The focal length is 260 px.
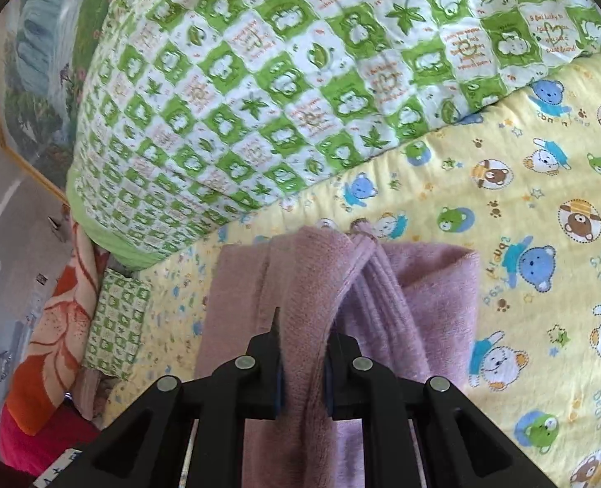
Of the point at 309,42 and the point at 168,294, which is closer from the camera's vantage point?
the point at 309,42

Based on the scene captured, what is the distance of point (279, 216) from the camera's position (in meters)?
0.294

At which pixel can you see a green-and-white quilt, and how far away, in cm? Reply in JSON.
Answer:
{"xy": [262, 99], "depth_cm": 20.1}

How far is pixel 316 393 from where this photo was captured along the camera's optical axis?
78 mm

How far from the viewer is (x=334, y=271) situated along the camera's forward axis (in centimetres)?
10.0

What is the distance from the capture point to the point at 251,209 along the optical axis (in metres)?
0.346

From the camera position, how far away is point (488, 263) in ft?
0.373

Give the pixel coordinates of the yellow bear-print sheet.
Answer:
[553,223]

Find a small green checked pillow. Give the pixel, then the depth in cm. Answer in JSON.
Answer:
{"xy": [117, 318], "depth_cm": 58.0}

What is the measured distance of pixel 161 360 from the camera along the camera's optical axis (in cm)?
43.4

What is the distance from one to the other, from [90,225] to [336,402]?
2.480 feet

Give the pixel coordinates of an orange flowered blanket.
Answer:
(55, 339)

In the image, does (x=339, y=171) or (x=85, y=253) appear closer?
(x=339, y=171)

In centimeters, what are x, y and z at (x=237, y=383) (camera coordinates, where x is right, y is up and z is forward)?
(-1.9, -4.2, 6.7)

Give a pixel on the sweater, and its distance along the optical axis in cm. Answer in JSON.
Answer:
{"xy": [428, 306], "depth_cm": 11.3}

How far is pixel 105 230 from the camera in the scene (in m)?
0.529

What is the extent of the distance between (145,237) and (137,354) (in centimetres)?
36.0

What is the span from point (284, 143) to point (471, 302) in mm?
213

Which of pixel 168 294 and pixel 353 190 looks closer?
pixel 353 190

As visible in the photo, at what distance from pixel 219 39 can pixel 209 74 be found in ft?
0.121

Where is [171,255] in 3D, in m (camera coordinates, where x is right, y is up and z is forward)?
(-0.298, -0.025, 0.539)

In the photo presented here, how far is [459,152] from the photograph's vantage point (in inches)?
6.10
